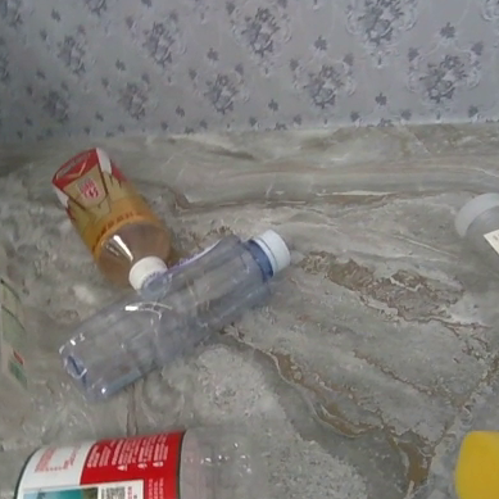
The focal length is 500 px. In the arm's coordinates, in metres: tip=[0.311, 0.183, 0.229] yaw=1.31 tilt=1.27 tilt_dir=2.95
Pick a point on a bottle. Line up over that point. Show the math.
Bottle: pixel (125, 237)
Where the gripper would land: below the picture
Offset right in the picture: about -0.101 m
Offset up in the picture: about 0.266 m
Picture right, in the arm's axes = (cos(yaw), sin(yaw)) = (cos(1.31), sin(1.31)) = (0.258, 0.966)
Picture up, in the arm's axes = (-sin(yaw), cos(yaw)) = (-0.966, 0.258)
Move = offset right * picture right + offset up * picture up = -0.101 * (0.258, 0.966) + 0.266 * (-0.966, 0.258) = (-0.283, -0.029) m
New position = tip + move = (0.311, 0.183) + (-0.283, -0.029) = (0.028, 0.154) m
Length of the move = sqrt((-0.283)^2 + (-0.029)^2) = 0.284 m
Lined up before the move (within 0.02 m)? 0.284 >= 0.02, so no
